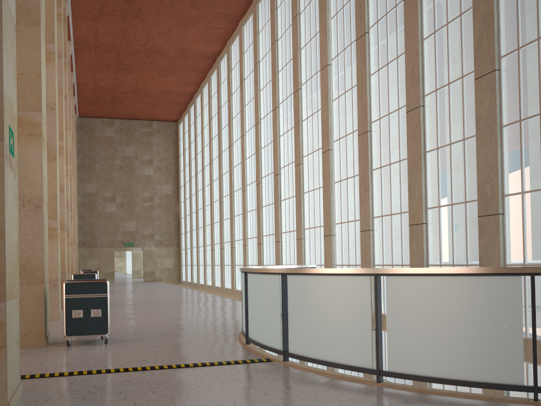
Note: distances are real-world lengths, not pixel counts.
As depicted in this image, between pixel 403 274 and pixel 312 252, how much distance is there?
1736cm

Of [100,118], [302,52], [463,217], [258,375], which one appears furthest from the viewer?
[100,118]

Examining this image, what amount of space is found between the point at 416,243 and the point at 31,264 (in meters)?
10.9

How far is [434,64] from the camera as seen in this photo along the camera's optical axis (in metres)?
17.1

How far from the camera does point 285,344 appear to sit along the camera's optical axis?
1052 centimetres

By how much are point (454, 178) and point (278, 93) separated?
52.5 ft

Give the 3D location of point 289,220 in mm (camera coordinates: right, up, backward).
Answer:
(963, -879, -28579)

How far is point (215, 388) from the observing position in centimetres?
841

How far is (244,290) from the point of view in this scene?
13.4 m

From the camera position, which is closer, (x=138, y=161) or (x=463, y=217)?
(x=463, y=217)

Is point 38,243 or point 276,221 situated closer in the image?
point 38,243

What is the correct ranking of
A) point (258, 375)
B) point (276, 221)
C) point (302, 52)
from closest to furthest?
1. point (258, 375)
2. point (302, 52)
3. point (276, 221)

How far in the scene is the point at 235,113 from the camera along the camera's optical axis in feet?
129

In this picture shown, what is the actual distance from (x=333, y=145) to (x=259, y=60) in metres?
12.1

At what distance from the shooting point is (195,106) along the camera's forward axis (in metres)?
53.0

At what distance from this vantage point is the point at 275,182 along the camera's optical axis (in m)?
30.4

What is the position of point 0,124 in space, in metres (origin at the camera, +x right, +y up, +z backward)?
(-3.48, 1.01, -7.37)

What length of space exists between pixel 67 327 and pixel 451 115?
11.6 m

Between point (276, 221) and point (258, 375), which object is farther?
point (276, 221)

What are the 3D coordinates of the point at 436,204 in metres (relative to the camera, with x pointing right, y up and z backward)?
(4.80, -0.07, -16.76)

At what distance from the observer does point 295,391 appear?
8.14 metres

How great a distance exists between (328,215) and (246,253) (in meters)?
12.9

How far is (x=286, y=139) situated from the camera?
29283 mm
